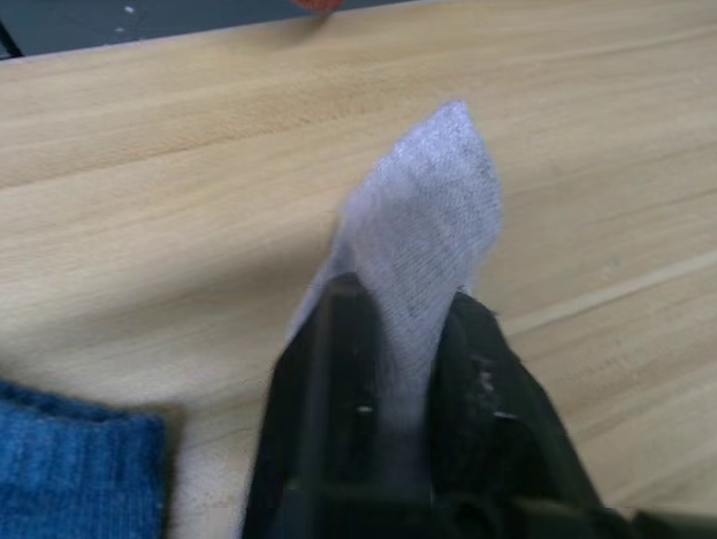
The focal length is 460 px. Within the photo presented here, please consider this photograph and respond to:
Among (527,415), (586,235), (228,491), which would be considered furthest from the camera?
(586,235)

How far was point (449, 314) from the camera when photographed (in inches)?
3.02

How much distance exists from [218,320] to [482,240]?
0.061m

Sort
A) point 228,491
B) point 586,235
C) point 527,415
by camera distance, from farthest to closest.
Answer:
point 586,235, point 228,491, point 527,415

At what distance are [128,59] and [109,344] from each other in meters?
0.079

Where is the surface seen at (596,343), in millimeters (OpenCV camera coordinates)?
(61, 19, 116)

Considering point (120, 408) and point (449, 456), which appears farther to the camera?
point (120, 408)

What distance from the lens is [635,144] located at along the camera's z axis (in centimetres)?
14.0

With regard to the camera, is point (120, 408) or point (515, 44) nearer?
point (120, 408)

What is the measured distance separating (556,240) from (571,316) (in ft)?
0.070

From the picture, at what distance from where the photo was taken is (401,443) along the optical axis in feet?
0.243

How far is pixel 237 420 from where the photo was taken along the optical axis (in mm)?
96

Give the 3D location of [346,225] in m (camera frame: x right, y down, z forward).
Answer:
(-0.003, -0.010, 0.108)

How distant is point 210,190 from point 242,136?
18 millimetres

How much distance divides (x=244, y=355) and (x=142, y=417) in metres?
0.024

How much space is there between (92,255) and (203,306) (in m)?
0.029

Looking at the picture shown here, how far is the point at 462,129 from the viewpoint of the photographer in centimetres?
9.9

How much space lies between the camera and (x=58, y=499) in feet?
0.281

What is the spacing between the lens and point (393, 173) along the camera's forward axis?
99 millimetres

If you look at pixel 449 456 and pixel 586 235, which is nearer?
pixel 449 456

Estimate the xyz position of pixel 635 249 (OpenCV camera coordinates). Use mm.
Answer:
(78, -6, 127)

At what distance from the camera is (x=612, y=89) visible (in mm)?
147

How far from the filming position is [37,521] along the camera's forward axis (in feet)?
0.271
